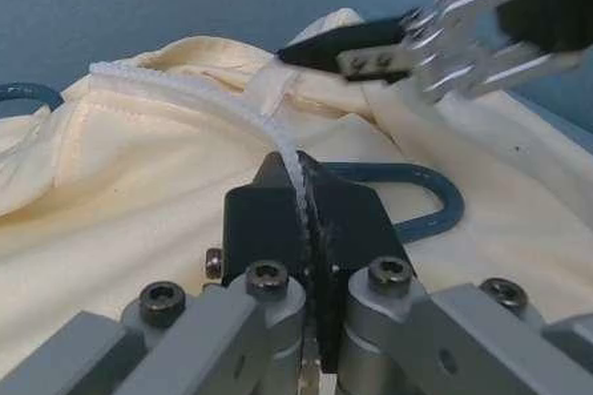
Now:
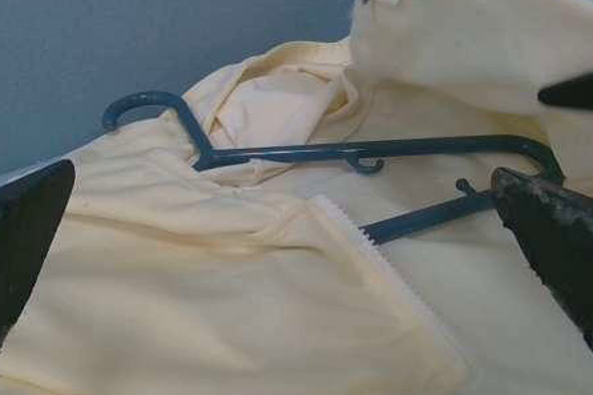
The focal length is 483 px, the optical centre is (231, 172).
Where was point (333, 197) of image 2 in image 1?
hidden
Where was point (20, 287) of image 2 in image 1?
on the gripper
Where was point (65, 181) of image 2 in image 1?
on the gripper
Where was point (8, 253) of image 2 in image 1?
on the gripper
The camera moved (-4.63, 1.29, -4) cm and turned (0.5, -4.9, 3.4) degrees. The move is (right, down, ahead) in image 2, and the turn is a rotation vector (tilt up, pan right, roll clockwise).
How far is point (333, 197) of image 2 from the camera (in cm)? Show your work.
Same point in image 1: hidden, so can't triangulate
Estimated depth ≈ 25.7 cm
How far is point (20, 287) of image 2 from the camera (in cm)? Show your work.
Same point in image 1: it moves with the camera, so can't triangulate
Estimated depth ≈ 9.3 cm
